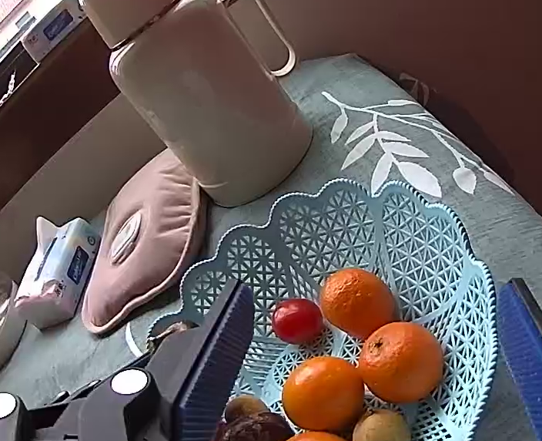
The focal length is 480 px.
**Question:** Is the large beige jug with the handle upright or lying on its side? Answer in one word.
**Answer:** Upright

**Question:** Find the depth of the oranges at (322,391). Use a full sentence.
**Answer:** The oranges at (322,391) has a depth from the camera of 0.210 m.

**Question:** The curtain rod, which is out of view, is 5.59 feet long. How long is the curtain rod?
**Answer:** The curtain rod is 5.59 feet long.

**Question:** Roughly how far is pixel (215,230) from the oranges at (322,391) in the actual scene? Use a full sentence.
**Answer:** Pixel (215,230) and the oranges at (322,391) sit about 0.247 m from each other.

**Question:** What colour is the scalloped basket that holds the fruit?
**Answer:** The basket is pale blue.

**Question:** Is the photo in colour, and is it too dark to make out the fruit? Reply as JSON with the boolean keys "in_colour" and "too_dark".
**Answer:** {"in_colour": true, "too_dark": false}

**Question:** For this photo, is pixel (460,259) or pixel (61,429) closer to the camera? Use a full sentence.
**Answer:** Of pixel (460,259) and pixel (61,429), nearest the camera position is pixel (61,429).

